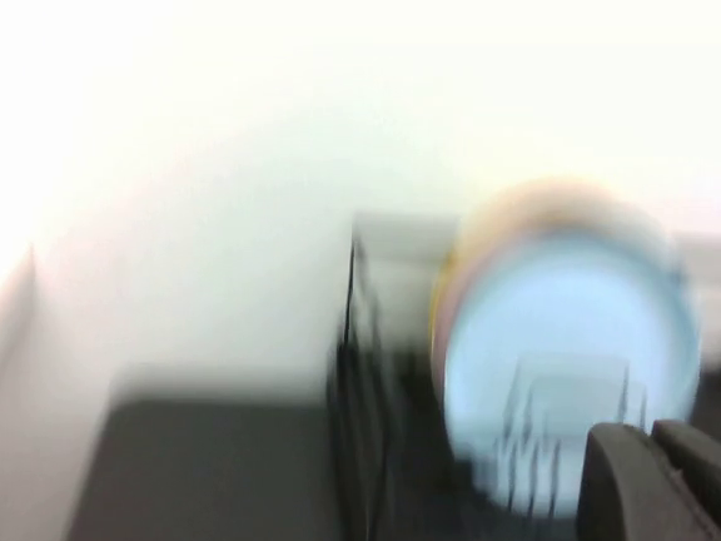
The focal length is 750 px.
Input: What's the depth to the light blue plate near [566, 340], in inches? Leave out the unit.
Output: 21.9
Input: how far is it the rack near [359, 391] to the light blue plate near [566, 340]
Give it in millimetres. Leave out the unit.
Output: 200
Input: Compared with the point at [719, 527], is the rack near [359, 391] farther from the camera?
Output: Yes.
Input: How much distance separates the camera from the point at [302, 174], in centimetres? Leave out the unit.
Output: 64.1
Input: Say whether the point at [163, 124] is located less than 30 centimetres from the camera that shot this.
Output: No.
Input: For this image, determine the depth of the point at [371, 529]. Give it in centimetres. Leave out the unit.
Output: 52.7
